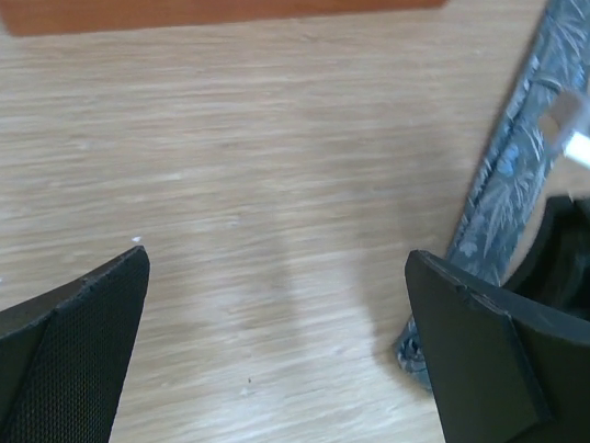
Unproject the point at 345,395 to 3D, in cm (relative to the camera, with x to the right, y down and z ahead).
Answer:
(3.3, 11.4, 28.5)

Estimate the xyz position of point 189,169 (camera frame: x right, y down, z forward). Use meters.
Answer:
(-0.072, -0.036, 0.293)

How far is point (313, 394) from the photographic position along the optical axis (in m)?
0.280

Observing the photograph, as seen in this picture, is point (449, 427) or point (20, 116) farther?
point (20, 116)

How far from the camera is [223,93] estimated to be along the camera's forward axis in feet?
1.019

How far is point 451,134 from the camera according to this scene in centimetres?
35.2

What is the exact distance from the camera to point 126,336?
0.129 meters

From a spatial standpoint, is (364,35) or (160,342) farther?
(364,35)

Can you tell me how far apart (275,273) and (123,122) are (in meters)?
0.146

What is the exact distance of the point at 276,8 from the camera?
0.322 m

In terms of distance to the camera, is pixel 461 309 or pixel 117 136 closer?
pixel 461 309

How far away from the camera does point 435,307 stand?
12.6 centimetres

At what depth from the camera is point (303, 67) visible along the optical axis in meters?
0.332

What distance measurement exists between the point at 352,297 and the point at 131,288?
193 mm

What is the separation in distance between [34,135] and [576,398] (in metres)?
0.306

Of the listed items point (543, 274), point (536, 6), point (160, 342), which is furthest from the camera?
point (536, 6)

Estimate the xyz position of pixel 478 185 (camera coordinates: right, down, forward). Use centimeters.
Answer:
(14.5, -2.8, 33.9)

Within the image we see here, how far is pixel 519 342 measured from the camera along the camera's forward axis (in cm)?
8.3

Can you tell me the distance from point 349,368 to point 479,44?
0.303 metres

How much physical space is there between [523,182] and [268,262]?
218mm

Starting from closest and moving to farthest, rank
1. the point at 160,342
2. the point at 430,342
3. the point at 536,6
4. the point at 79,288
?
the point at 79,288 → the point at 430,342 → the point at 160,342 → the point at 536,6

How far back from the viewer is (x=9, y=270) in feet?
0.828

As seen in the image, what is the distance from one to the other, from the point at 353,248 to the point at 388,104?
0.123 metres
